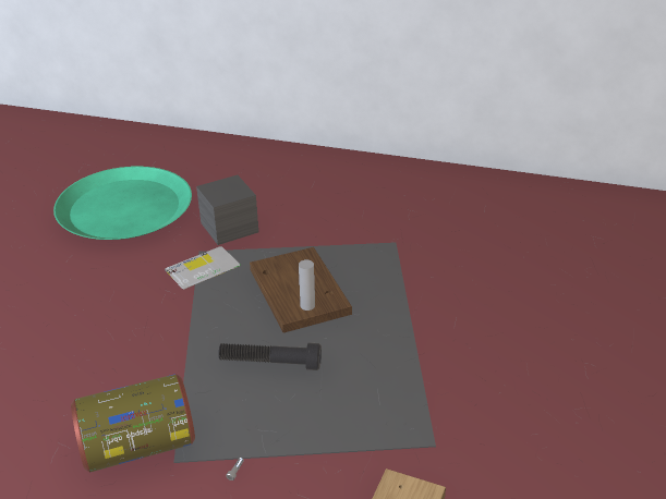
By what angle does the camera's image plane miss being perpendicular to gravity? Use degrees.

54

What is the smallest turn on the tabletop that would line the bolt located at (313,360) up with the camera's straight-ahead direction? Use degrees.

84

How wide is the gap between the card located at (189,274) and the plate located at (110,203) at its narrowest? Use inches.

3

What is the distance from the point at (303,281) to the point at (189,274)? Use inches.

7

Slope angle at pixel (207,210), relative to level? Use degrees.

89

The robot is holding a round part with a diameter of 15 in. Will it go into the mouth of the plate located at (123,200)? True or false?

False

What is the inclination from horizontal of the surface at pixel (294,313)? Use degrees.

0

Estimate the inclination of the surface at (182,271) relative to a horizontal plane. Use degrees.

0

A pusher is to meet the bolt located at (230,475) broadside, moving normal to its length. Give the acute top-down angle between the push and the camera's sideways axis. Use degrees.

23

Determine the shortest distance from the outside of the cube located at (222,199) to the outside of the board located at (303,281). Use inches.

3

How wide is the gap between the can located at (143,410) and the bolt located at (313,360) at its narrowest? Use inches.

3

